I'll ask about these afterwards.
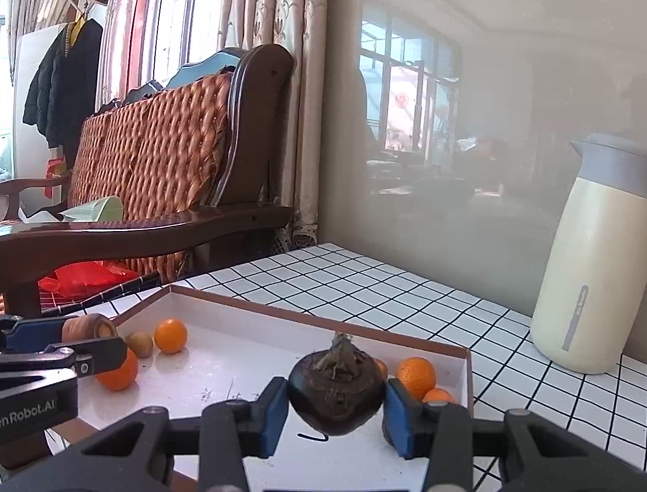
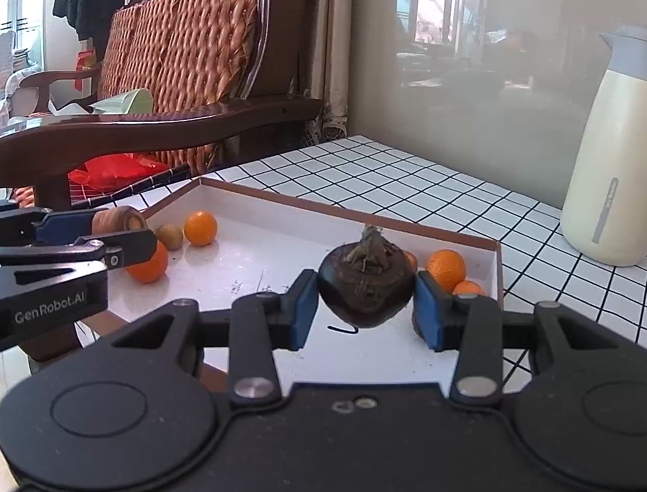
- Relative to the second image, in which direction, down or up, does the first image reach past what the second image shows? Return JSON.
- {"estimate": "up"}
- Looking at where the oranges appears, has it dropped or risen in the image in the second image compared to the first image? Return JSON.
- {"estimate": "risen"}
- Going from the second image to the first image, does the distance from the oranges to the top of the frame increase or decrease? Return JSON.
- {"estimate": "increase"}
